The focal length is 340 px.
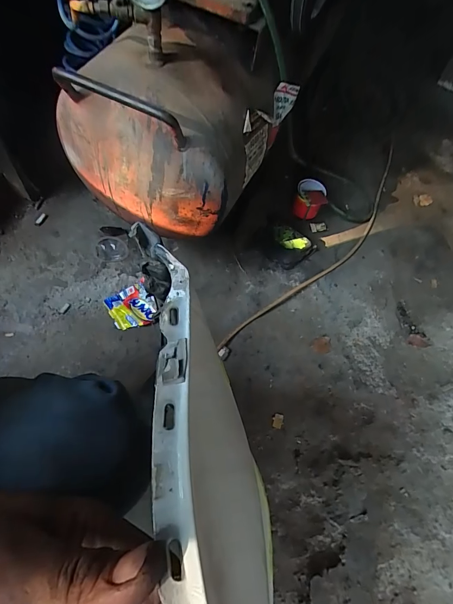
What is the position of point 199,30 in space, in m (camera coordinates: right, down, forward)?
(-0.038, -0.374, 0.466)

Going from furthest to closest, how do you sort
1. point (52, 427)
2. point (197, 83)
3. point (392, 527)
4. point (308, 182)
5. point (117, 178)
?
point (308, 182), point (392, 527), point (117, 178), point (197, 83), point (52, 427)

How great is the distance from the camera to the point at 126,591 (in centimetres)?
11.4

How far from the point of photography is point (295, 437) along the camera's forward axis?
63.3 cm

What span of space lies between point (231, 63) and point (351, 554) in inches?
29.43

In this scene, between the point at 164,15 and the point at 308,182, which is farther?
the point at 308,182

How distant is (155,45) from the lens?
41.7cm

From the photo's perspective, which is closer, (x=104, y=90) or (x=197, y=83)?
(x=104, y=90)

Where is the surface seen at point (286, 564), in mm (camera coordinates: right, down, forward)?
(94, 412, 531)

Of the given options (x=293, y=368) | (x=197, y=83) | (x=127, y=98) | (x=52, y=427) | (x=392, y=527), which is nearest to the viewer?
(x=52, y=427)

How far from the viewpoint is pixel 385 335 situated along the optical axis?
0.742 meters

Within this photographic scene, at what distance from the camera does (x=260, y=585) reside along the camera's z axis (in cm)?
30.4

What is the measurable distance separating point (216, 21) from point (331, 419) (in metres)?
0.671

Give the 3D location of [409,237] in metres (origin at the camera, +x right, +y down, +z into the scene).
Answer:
(0.477, -0.168, 0.879)

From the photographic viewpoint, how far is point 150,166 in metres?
0.461

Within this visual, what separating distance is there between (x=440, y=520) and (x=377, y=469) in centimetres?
12.0

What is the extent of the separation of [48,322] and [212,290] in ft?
1.147

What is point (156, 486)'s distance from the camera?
0.142m

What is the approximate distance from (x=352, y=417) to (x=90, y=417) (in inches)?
22.15

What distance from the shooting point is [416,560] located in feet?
1.777

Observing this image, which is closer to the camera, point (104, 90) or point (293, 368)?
point (104, 90)

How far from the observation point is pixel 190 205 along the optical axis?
500mm

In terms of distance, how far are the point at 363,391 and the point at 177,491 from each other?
0.620 metres
